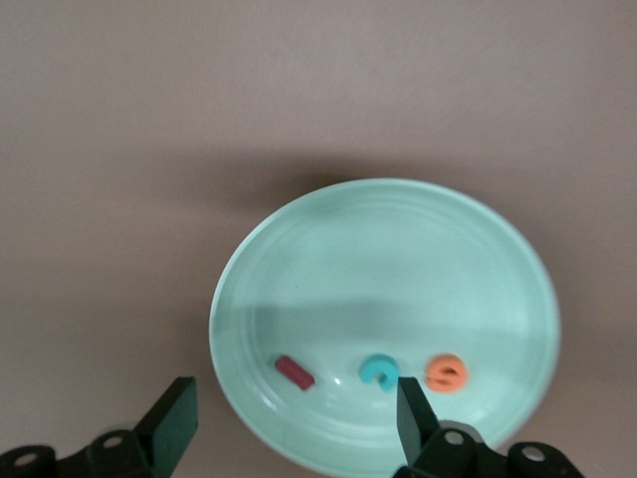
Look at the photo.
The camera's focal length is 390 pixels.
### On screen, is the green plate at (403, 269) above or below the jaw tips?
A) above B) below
A

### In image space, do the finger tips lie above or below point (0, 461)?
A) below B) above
B

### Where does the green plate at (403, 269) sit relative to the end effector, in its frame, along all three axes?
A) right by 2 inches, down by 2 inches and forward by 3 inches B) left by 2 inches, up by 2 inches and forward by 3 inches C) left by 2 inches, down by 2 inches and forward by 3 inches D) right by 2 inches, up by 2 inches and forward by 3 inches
D

